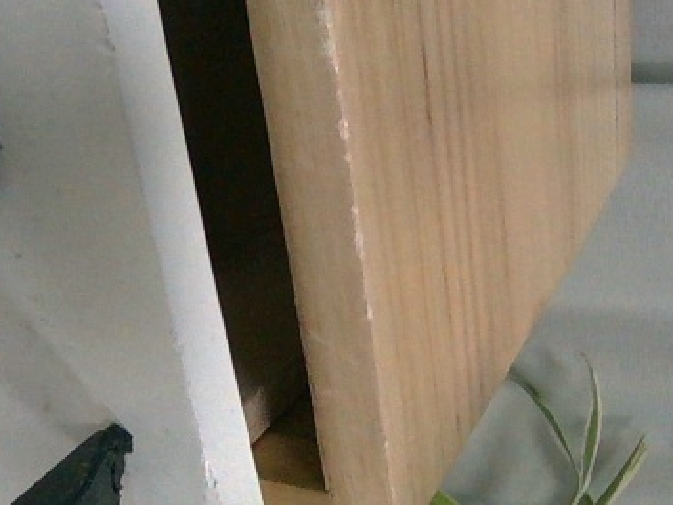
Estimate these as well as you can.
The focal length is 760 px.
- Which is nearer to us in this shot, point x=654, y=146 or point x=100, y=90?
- point x=100, y=90
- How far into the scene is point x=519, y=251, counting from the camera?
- 16.9 centimetres
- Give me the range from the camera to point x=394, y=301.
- 11.0 centimetres
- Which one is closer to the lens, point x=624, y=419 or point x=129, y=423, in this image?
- point x=129, y=423
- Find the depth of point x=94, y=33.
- 8.4 centimetres
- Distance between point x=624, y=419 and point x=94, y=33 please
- 41.2 centimetres
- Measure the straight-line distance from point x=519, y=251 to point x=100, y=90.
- 10.8 centimetres
